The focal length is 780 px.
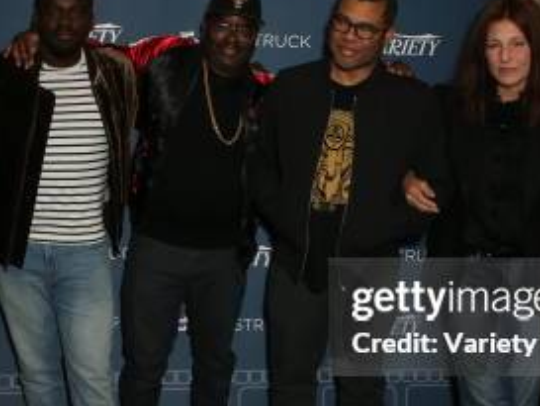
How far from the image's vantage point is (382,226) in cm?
263

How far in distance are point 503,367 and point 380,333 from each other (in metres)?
0.52

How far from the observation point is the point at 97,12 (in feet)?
9.74

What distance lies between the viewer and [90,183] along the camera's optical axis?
8.29 ft

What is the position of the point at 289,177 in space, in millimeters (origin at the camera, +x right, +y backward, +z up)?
(64, -2635, 87)

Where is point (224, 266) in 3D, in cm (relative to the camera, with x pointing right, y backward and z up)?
(-16, -273, -22)

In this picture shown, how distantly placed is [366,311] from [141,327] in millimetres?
825

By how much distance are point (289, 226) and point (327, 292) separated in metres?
0.26

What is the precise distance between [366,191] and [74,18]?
1.10 metres

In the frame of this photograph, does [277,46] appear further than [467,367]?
Yes

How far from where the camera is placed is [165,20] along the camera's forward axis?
9.97ft

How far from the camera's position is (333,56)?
8.57 feet

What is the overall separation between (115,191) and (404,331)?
1.41 metres

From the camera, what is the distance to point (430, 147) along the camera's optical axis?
259cm

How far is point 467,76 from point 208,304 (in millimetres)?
1164

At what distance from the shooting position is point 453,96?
2.55 metres

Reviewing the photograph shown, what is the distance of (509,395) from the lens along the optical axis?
8.62 ft

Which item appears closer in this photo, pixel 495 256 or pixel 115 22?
pixel 495 256

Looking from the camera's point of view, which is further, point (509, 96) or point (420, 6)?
point (420, 6)

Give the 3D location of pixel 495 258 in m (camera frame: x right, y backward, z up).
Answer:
(0.70, -2.47, -0.17)

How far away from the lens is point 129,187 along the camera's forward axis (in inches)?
108
